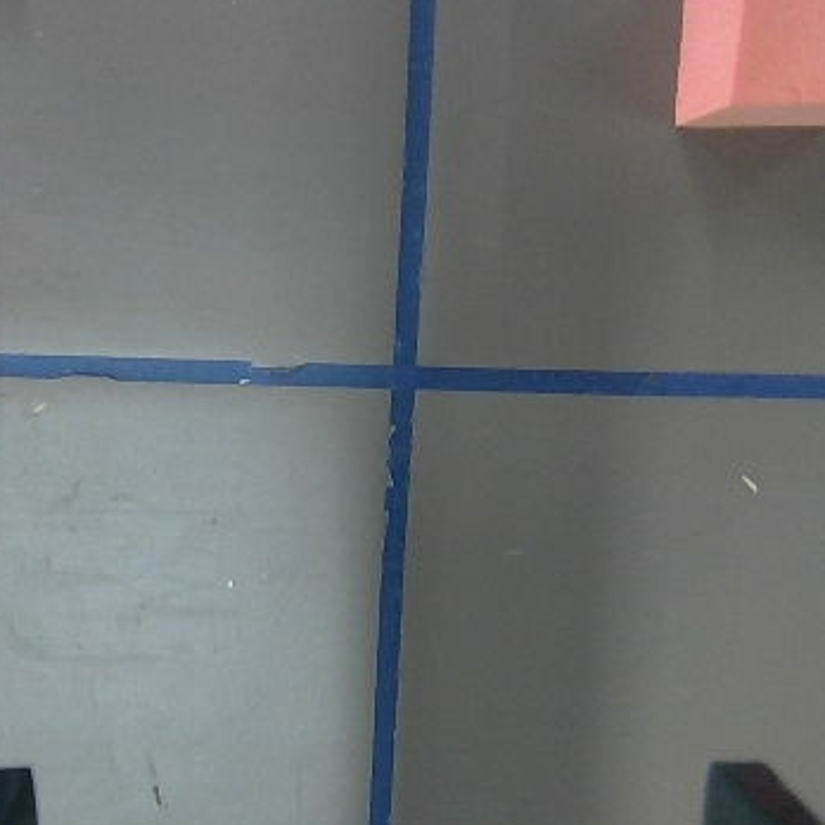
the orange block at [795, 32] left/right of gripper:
right
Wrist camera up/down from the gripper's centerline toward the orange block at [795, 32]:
up
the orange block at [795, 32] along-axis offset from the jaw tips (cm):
25.3
